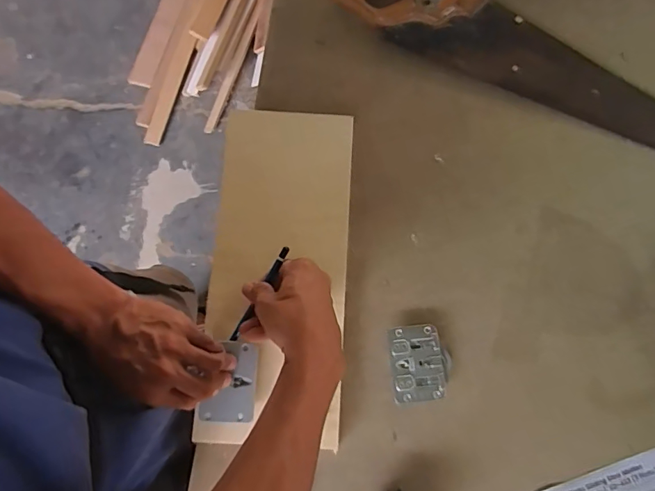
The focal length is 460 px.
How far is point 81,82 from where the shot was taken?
1427 millimetres

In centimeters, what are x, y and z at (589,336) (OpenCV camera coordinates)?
(29.3, 10.2, 51.5)

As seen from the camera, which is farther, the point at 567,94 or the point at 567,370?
the point at 567,94

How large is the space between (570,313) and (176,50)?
1.349 meters

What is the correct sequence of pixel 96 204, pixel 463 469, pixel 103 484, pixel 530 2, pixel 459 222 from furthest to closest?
pixel 96 204, pixel 530 2, pixel 459 222, pixel 463 469, pixel 103 484

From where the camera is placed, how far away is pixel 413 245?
21.37 inches

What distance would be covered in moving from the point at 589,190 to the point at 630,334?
0.558 ft

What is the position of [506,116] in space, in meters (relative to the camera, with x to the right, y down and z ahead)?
(0.221, -0.159, 0.568)

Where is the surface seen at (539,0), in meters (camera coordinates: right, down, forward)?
(0.282, -0.326, 0.612)

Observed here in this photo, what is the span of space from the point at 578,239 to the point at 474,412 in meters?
0.231

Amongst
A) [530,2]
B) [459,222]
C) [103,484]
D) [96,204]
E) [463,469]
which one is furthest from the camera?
[96,204]

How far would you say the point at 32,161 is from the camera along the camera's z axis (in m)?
1.383

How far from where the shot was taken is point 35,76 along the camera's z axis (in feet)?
4.670

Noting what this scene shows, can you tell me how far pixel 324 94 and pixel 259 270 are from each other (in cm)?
23.1

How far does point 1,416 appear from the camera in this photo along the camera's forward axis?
281mm

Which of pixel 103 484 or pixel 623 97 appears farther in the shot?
pixel 623 97

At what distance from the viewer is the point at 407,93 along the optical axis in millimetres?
569

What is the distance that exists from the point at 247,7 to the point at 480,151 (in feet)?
3.781

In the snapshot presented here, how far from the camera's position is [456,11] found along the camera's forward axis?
0.575 metres

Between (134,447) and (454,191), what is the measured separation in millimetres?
434

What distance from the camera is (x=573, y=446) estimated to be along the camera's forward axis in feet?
1.614

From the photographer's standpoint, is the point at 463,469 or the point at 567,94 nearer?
the point at 463,469

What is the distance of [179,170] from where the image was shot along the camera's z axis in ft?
4.573
